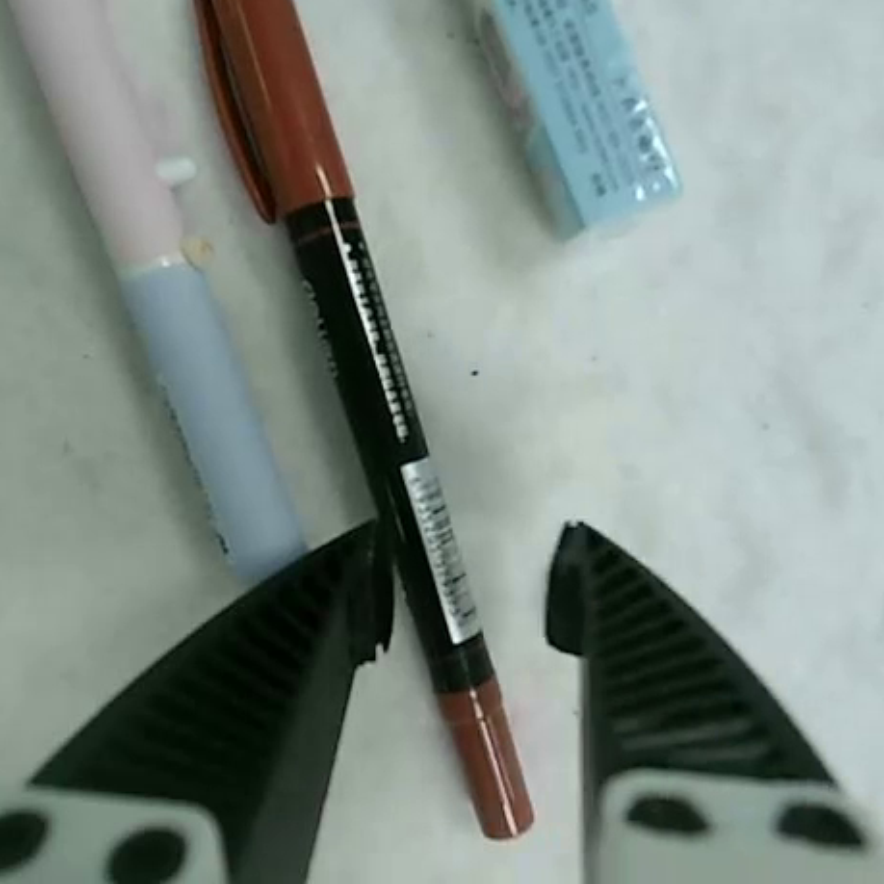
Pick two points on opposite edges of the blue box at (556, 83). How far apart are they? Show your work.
Actual span ≈ 2.2 cm
Endpoints: (501, 104), (631, 55)
Span in the image = √((631 - 501)² + (104 - 55)²) = 139 px
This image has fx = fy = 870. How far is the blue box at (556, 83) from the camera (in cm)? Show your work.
Distance = focal length × actual span / span in the image = 870 × 2.2 / 139 = 13.8 cm
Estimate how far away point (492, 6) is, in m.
0.135
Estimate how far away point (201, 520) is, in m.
0.149
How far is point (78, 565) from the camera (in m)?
0.148
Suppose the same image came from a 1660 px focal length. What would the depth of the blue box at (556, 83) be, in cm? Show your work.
Distance = focal length × actual span / span in the image = 1660 × 2.2 / 139 = 26.3 cm
